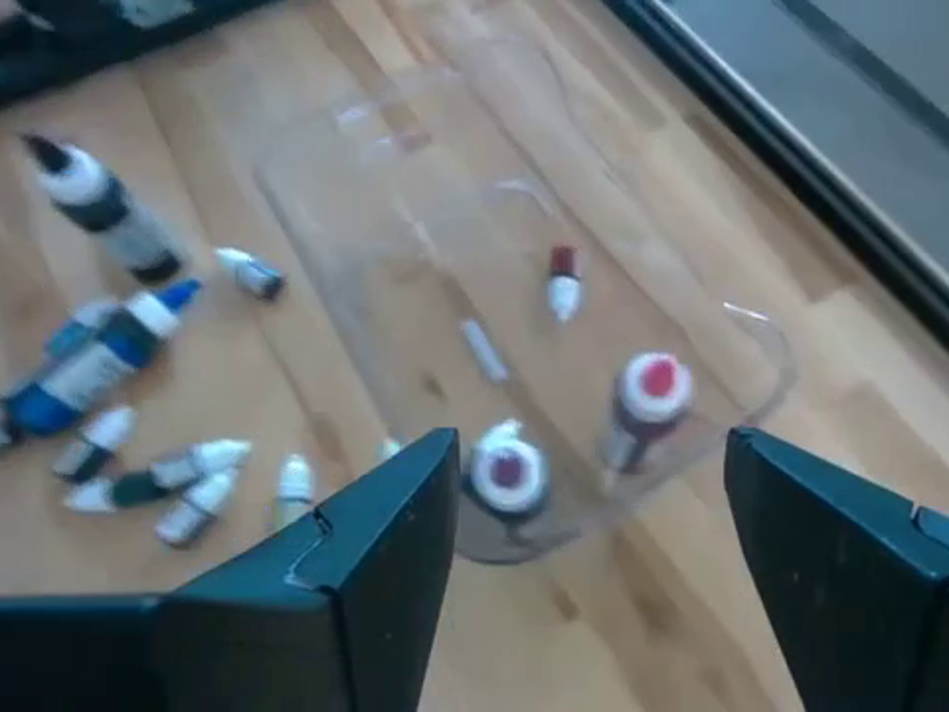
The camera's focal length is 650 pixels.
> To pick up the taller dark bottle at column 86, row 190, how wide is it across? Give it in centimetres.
roughly 3 cm
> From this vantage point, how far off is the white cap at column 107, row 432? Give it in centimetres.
36 cm, roughly.
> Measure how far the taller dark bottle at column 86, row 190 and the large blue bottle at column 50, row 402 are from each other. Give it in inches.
Just about 5 in.
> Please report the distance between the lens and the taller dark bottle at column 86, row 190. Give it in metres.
I'd say 0.34 m.
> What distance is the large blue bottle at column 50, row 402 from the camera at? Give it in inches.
About 14 in.
